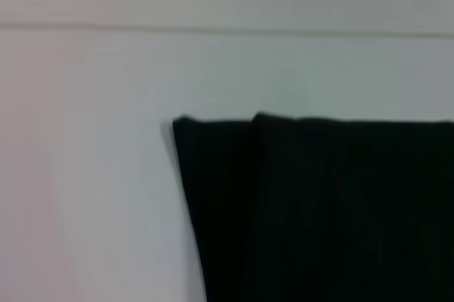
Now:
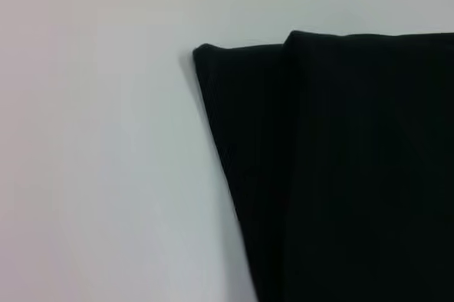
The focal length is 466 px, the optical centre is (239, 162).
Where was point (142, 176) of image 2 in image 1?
[120, 226]
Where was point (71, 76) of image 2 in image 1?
[65, 135]
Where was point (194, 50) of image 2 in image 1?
[173, 121]
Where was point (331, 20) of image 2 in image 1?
[292, 102]
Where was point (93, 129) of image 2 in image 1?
[80, 182]
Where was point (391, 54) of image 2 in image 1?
[340, 135]
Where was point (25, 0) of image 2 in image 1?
[29, 67]
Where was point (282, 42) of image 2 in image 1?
[249, 118]
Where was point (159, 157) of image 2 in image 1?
[136, 210]
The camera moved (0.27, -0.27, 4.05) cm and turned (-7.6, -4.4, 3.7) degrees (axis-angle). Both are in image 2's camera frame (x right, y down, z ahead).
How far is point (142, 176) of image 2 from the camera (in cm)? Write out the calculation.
Same point in image 1: (120, 226)
Lens distortion: small
Corrected for the turn = (120, 226) rotated by (7.6, 4.4, -3.7) degrees = (161, 169)
Shift in x = 161 - 142 = 19 px
Pixels from centre = 161 - 239 = -78 px
Depth = (focal length × move right - pixels from centre × move ahead) / shift = (466 × 0.27 - (-78) × 4.05) / 19 = (125.82 - (-315.9)) / 19 = 441.72 / 19 = 23.2 cm
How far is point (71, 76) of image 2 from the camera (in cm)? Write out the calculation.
Same point in image 1: (65, 135)
Lens distortion: small
Corrected for the turn = (65, 135) rotated by (7.6, 4.4, -3.7) degrees = (99, 84)
Shift in x = 99 - 71 = 28 px
Pixels from centre = 99 - 239 = -140 px
Depth = (focal length × move right - pixels from centre × move ahead) / shift = (466 × 0.27 - (-140) × 4.05) / 28 = (125.82 - (-567)) / 28 = 692.82 / 28 = 24.7 cm
